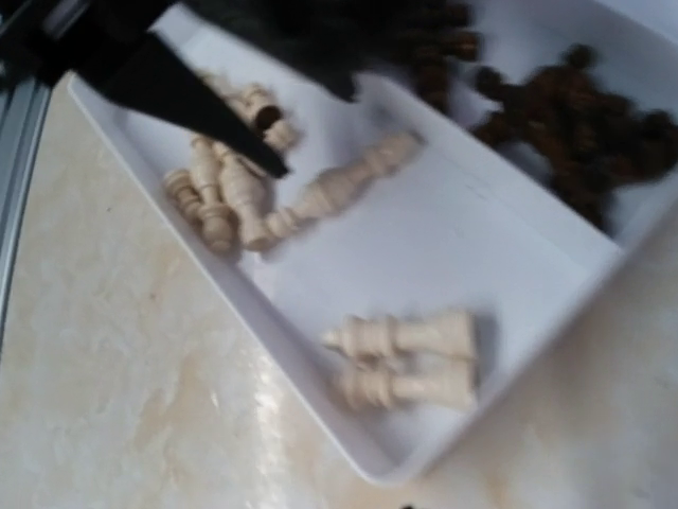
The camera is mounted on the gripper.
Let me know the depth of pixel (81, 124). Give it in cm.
Around 31.5 cm.
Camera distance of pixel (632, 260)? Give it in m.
It's 0.181 m away.
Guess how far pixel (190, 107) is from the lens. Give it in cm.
14.9 cm or so.
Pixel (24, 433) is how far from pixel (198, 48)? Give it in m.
Best guess: 0.230 m.
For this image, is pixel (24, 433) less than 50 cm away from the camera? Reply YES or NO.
YES
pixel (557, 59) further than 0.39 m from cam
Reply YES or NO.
NO
